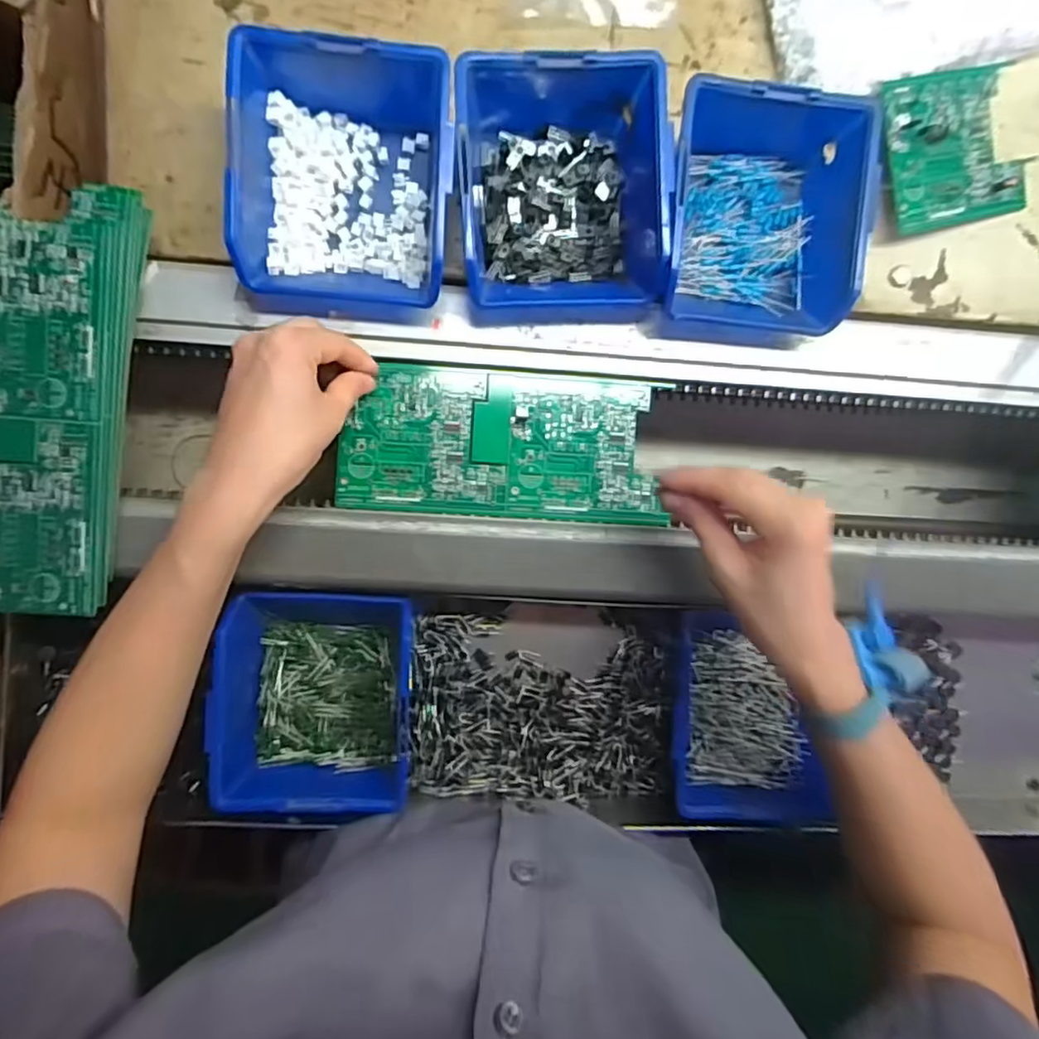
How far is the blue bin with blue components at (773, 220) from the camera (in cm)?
38.8
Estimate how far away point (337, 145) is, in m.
0.337
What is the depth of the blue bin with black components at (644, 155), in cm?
37.5
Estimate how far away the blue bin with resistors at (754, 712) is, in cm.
42.9
